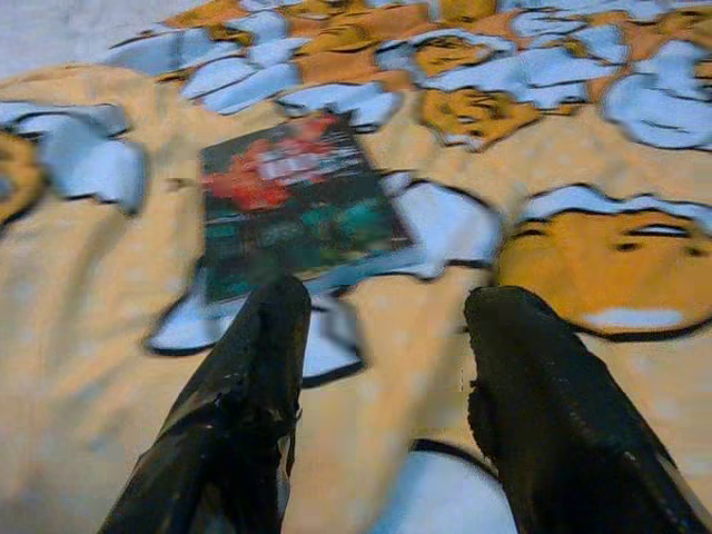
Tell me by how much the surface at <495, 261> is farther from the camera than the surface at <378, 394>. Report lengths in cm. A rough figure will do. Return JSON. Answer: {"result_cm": 5}
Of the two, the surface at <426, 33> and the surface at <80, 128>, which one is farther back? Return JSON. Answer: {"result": "surface at <426, 33>"}
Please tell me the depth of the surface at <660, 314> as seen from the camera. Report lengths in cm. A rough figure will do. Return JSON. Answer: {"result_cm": 24}
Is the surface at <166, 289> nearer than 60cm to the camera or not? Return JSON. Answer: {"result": true}
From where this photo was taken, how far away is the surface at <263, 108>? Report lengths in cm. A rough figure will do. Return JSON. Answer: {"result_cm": 47}
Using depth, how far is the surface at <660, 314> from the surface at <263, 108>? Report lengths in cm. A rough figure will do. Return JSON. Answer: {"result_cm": 39}
